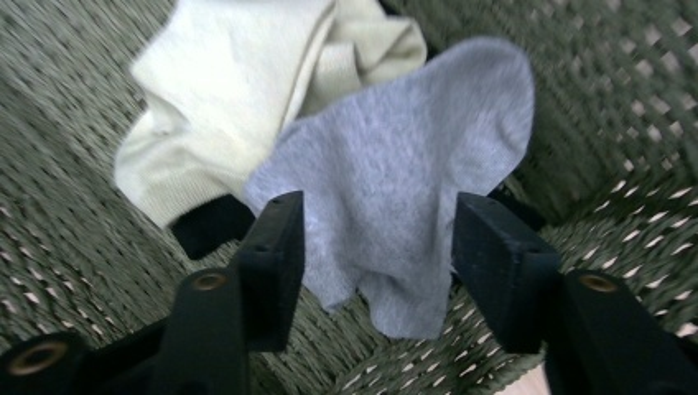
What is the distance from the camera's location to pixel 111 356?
6.0cm

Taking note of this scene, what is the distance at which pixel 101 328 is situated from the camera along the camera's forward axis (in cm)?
18.0

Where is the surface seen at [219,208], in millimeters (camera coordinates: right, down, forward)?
(-59, 5, 165)

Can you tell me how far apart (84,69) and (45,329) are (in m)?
0.127

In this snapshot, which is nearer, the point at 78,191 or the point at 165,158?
the point at 165,158

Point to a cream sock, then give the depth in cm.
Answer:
(239,74), 14.6 cm

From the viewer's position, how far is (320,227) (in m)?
0.124

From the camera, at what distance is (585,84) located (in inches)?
6.11

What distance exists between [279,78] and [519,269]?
0.362 feet

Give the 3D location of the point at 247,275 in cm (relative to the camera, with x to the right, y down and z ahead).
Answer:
(-2.0, 1.6, 7.2)

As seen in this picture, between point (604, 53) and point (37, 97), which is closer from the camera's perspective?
point (604, 53)

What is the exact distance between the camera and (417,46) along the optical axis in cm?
15.0

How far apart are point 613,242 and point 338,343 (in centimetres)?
13.9

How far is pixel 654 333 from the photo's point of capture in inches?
2.13

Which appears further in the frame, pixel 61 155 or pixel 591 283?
pixel 61 155

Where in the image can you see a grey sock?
(404,204)

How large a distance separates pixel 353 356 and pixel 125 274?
133mm

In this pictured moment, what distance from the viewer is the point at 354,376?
190 millimetres

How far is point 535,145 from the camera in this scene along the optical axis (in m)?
0.181
